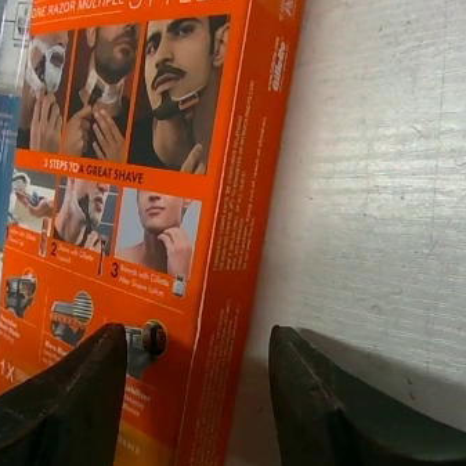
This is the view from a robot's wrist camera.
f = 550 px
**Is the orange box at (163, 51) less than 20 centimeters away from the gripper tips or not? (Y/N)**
Y

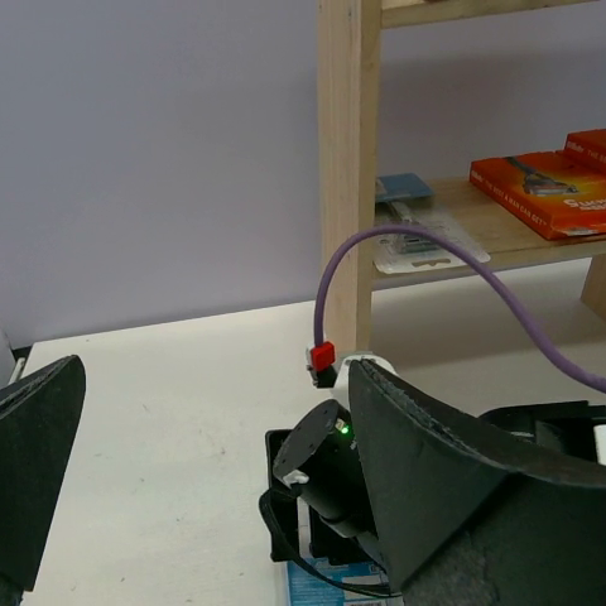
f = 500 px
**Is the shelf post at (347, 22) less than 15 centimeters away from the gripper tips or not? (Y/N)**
N

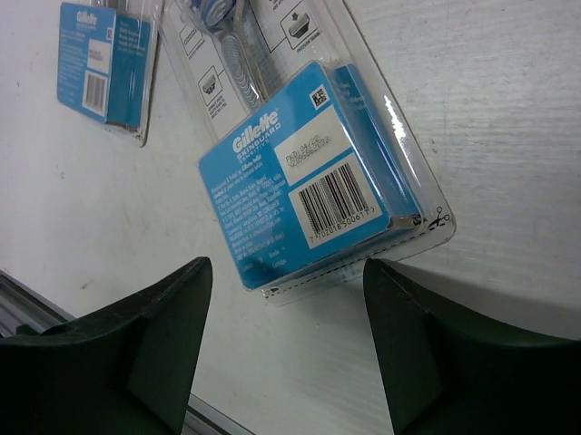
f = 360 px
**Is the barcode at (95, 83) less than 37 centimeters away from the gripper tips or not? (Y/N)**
Y

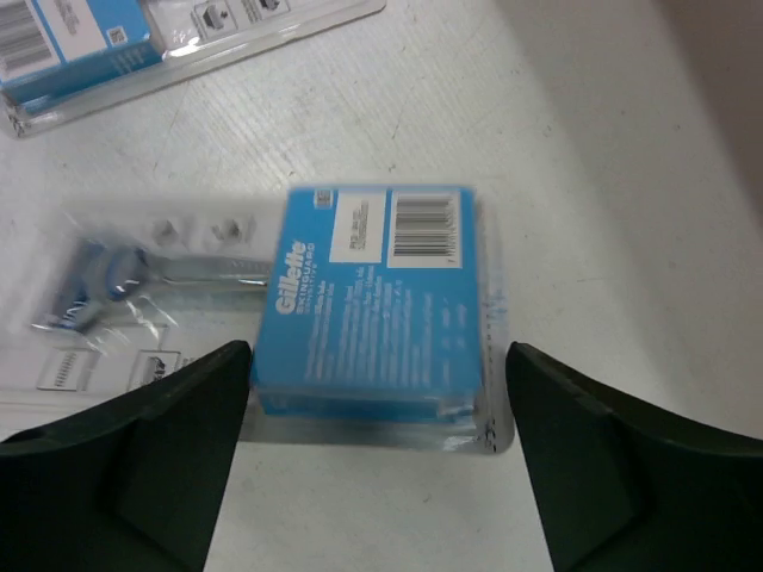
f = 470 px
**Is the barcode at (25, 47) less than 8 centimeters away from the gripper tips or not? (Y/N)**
N

